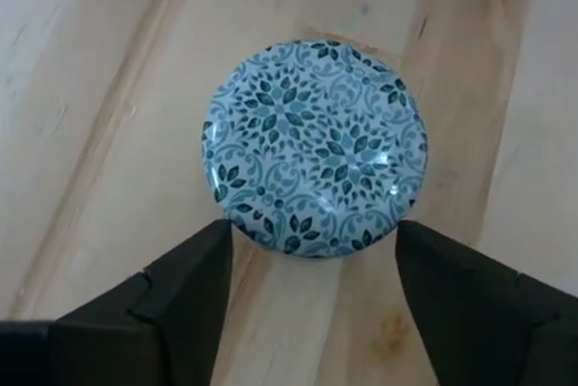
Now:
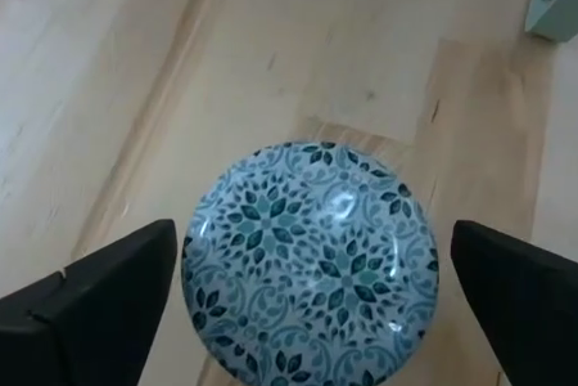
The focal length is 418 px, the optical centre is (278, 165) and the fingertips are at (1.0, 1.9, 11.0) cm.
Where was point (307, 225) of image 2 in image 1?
[316, 111]
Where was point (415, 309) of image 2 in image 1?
[407, 181]
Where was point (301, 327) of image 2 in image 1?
[311, 195]
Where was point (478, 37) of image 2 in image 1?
out of view
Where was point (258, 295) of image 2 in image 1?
[274, 169]
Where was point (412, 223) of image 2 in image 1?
[407, 111]
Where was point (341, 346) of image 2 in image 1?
[345, 211]
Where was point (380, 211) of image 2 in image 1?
[380, 100]
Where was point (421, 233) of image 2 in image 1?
[414, 120]
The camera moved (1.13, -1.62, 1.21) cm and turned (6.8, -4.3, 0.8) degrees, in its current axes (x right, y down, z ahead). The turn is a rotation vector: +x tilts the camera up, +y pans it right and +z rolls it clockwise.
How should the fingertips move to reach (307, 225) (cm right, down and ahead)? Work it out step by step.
Same point in image 1: (316, 111)
Lens distortion: small
With the camera's turn undone = (316, 111) rotated by (-6.8, 4.3, -0.8) degrees = (347, 160)
Parallax in y = 160 - 225 = -65 px
Pixels from centre = 160 - 165 = -5 px
Depth = (focal length * move down - pixels from centre * move ahead) / parallax = (418 * (-1.62) - (-5) * 1.21) / (-65) = (-677.16 - (-6.05)) / (-65) = -671.11 / (-65) = 10.3 cm
Right of the camera = (x - centre x) * depth / focal length = (307 - 278) * 10.3 / 418 = 0.7 cm
Down from the camera = (y - centre y) * depth / focal length = (225 - 165) * 10.3 / 418 = 1.5 cm
From the fingertips = (right, down, depth) - fingertips = (0.7, 1.5, 10.3) - (1.0, 1.9, 11.0) = (-0.3, -0.4, -0.7) cm
Between the fingers? yes
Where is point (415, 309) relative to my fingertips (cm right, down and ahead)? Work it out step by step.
Same point in image 1: (407, 181)
Lens distortion: small
With the camera's turn undone = (407, 181) rotated by (-6.8, 4.3, -0.8) degrees = (445, 230)
Parallax in y = 230 - 309 = -79 px
Pixels from centre = 230 - 165 = 65 px
Depth = (focal length * move down - pixels from centre * move ahead) / parallax = (418 * (-1.62) - 65 * 1.21) / (-79) = (-677.16 - 78.65) / (-79) = -755.81 / (-79) = 9.6 cm
Right of the camera = (x - centre x) * depth / focal length = (415 - 278) * 9.6 / 418 = 3.1 cm
Down from the camera = (y - centre y) * depth / focal length = (309 - 165) * 9.6 / 418 = 3.3 cm
From the fingertips = (right, down, depth) - fingertips = (3.1, 3.3, 9.6) - (1.0, 1.9, 11.0) = (2.1, 1.4, -1.4) cm
Between the fingers? maybe
